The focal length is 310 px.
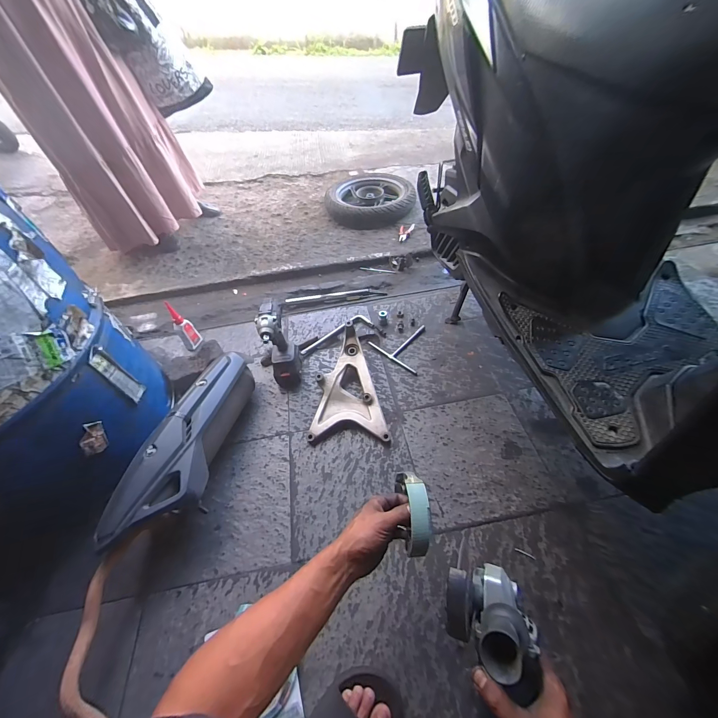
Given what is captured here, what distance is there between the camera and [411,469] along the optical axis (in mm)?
739

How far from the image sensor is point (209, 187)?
6.342ft

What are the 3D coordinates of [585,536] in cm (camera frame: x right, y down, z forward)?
(46.3, 36.2, 62.8)

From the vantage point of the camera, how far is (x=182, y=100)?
1.328m

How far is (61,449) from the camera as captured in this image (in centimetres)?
62.9

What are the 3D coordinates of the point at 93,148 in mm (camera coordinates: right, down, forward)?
(-967, -768, 1121)

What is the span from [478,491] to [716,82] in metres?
0.718

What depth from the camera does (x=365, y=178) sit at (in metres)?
1.761

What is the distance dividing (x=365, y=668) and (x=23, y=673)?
2.117 feet

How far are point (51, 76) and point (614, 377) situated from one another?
1766 millimetres

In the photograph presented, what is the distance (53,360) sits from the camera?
1.937ft

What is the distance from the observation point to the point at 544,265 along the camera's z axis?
0.598m

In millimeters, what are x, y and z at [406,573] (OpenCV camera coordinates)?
(95, 424, 608)

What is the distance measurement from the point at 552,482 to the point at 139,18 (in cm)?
198.3

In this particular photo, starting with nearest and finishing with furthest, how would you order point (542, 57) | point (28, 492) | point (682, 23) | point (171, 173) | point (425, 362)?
point (682, 23), point (542, 57), point (28, 492), point (425, 362), point (171, 173)

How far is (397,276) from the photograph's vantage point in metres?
1.286

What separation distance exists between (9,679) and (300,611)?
26.10 inches

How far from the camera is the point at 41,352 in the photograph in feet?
1.869

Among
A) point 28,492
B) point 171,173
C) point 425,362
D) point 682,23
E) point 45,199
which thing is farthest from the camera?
point 45,199

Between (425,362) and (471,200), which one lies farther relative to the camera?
(425,362)

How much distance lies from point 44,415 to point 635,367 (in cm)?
110.9

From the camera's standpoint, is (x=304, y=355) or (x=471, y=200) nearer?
(x=471, y=200)

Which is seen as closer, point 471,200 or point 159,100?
point 471,200
